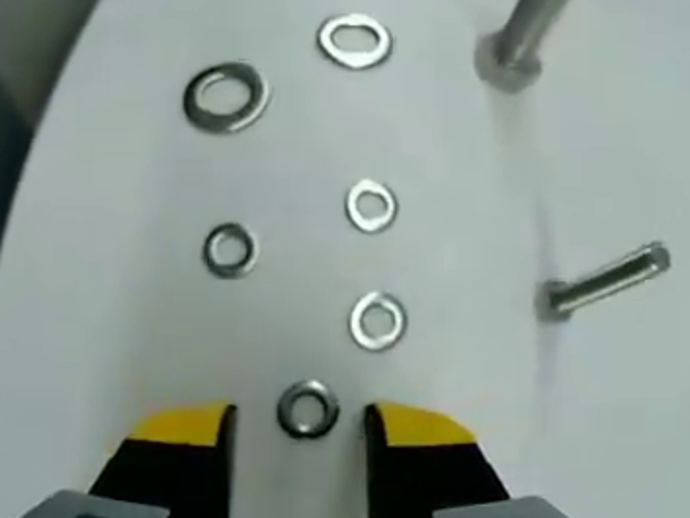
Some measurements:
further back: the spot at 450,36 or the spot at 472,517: spot at 450,36
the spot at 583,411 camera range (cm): 13.6
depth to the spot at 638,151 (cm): 17.7
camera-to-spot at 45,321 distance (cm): 12.4
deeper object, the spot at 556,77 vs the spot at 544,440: spot at 556,77
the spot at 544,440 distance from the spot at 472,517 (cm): 8.6
